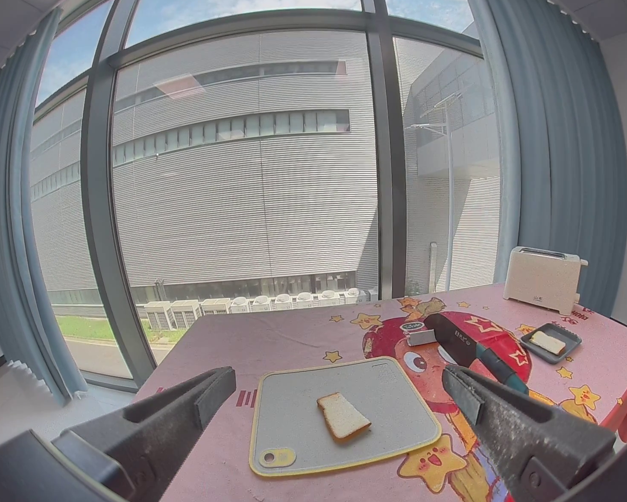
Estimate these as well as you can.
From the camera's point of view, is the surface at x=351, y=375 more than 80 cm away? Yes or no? no
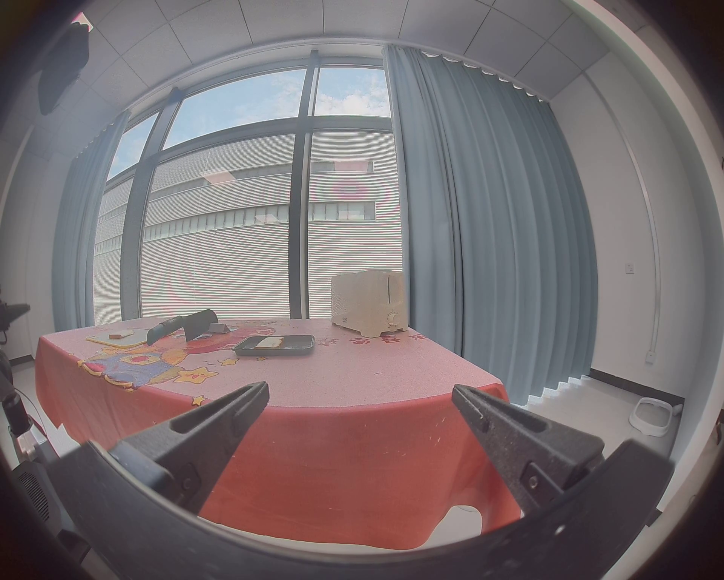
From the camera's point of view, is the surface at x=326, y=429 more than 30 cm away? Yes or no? no
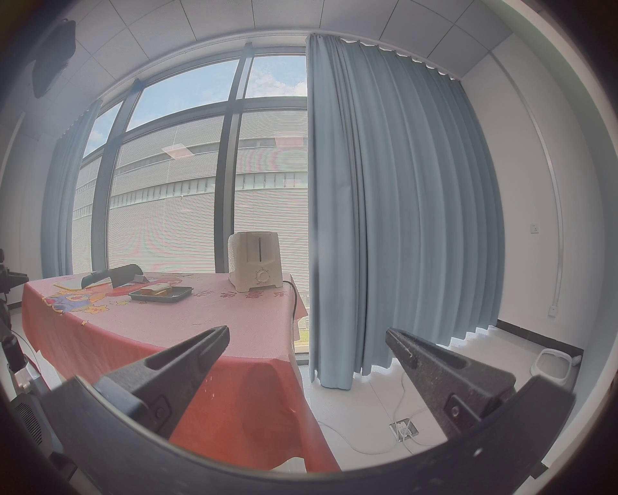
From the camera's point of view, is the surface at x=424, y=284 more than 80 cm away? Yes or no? yes
